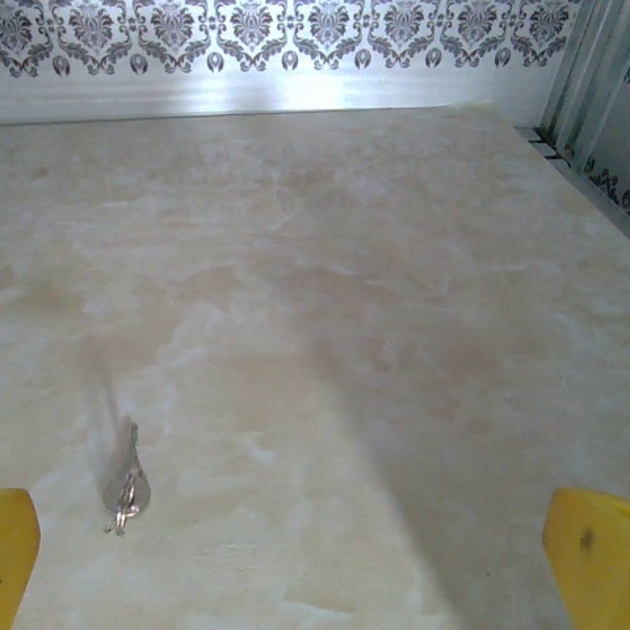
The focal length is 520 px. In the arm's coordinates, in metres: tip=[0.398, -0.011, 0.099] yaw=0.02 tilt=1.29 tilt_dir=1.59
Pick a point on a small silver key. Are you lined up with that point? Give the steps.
Small silver key: pixel (125, 486)
Spot straight below the gripper: below the image
Gap right in the image ≈ -0.063 m
Gap up in the image ≈ 0.056 m
Image right, in the arm's axes = (cos(yaw), sin(yaw)) = (cos(0.02), sin(0.02)) = (1.000, 0.020)
Image up, in the arm's axes = (-sin(yaw), cos(yaw)) = (-0.020, 1.000)
Move = gap right · image right + gap up · image up = -0.063 · (1.000, 0.020) + 0.056 · (-0.020, 1.000) = (-0.064, 0.055) m
Goal = tip + move = (0.398, -0.011) + (-0.064, 0.055) = (0.334, 0.044) m
Length of the move = √((-0.064)² + 0.055²) = 0.084 m
Lined up (within 0.02 m)? 0.084 ≥ 0.02, so no
